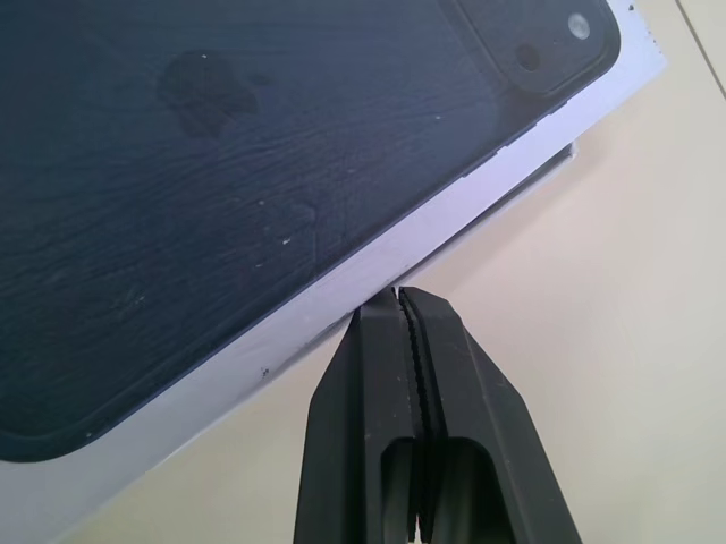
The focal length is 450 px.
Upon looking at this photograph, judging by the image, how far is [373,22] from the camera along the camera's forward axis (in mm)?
99

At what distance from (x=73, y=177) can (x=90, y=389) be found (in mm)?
37

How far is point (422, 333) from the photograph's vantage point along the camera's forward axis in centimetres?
8.1

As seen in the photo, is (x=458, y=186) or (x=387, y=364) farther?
(x=458, y=186)

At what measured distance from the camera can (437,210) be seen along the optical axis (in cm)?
9.6

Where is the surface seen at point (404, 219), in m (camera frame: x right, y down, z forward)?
(0.010, -0.011, 0.094)

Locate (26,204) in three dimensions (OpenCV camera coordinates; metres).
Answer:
(-0.056, -0.011, 0.075)

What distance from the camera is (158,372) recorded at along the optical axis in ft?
0.257

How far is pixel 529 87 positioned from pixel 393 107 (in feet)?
0.120

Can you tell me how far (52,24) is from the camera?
7.8cm

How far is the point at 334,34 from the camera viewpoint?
9.5 cm

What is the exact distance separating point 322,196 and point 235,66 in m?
0.031

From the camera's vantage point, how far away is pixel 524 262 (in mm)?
158

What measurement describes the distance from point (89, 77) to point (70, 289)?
1.50 inches

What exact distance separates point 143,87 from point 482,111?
0.234ft

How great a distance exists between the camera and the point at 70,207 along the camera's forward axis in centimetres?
7.7

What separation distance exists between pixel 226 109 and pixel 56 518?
7.7 centimetres

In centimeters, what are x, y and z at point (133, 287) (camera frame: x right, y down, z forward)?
(-3.9, 0.3, 7.8)

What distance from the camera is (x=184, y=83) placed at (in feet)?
0.277
